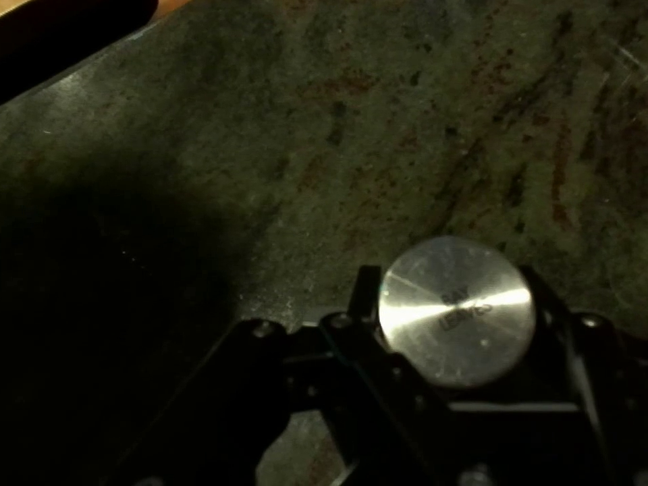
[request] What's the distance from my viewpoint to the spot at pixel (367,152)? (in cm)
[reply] approx. 26.4 cm
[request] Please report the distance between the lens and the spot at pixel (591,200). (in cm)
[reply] approx. 24.5 cm
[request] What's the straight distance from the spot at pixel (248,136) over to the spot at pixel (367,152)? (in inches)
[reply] approx. 2.6 in
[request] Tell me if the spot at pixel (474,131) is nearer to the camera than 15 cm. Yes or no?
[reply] no
